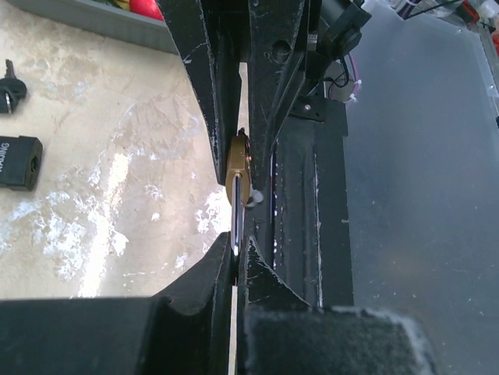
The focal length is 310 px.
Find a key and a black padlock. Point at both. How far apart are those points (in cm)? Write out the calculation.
Key: pixel (12, 87), depth ≈ 33.7 cm
Black padlock: pixel (21, 151), depth ≈ 30.6 cm
Gap across the image ≈ 8.3 cm
Depth gap = 33.7 - 30.6 = 3.1 cm
Distance = √(gap across the image² + depth gap²) = √(8.3² + 3.1²) = 8.9 cm
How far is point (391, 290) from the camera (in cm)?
41.4
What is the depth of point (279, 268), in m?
0.377
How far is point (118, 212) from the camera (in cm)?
34.2
